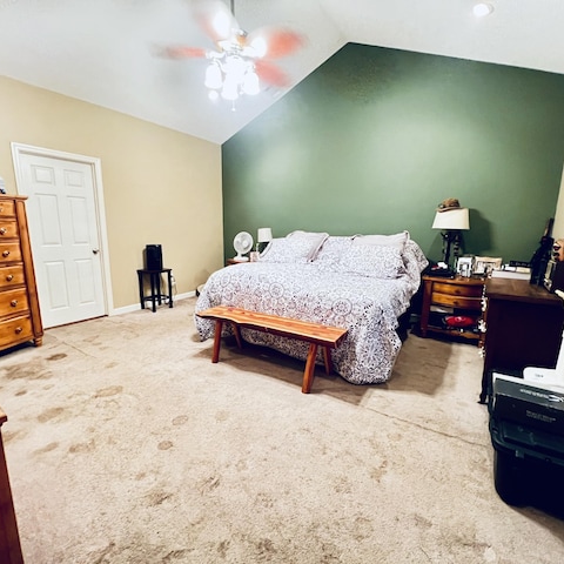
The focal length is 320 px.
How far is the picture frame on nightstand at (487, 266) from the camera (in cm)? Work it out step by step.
Opposite edges: (473, 265), (501, 267)
True size ≈ 29.3 cm
Apparent size = √((501 − 473)² + (267 − 265)²) = 28 px
Distance from the camera = focal length × true size / apparent size = 320 × 29.3 / 28 = 334.9 cm
